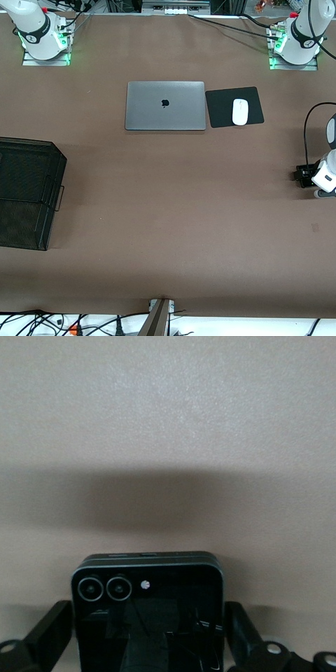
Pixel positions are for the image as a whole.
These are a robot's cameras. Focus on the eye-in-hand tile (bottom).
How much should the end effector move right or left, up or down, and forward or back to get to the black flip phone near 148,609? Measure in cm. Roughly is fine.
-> Right by 0 cm, up by 2 cm, back by 3 cm
